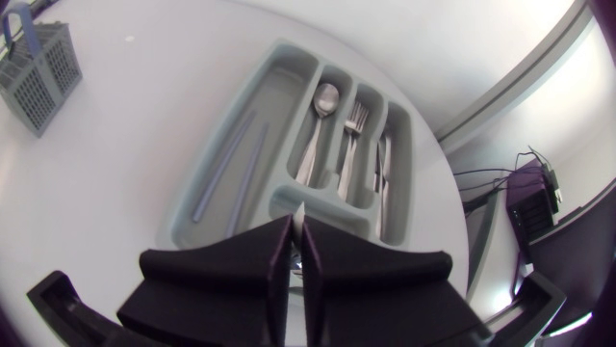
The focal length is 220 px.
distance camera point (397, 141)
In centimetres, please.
about 37.2 cm
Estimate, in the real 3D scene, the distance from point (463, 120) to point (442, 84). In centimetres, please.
about 22.4 cm
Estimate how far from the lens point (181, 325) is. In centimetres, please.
about 2.7 cm
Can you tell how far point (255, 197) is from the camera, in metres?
about 0.251 m
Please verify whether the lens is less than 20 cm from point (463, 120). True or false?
false
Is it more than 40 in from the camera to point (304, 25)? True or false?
false
